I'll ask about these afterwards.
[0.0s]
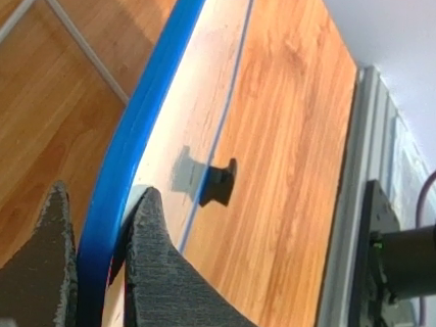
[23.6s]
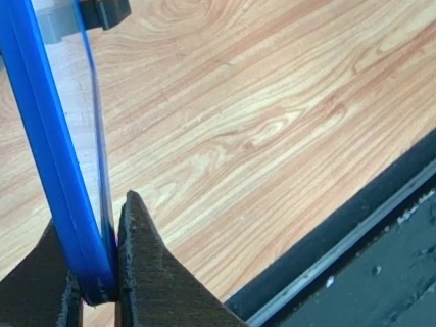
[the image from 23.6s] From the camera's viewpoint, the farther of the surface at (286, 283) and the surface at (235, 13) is the surface at (286, 283).
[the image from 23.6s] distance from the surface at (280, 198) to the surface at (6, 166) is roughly 17.4 cm
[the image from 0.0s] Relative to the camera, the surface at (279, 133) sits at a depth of 57.0 cm.
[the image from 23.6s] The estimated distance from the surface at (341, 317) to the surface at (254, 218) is 10.6 cm.
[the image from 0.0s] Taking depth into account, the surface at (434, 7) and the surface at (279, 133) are 32.9 cm apart.
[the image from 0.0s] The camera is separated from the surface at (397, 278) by 63.6 cm.
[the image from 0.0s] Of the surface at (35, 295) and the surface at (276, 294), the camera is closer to the surface at (35, 295).
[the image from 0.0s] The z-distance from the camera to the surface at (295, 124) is 60.6 cm.
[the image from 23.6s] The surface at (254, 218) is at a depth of 39.5 cm.
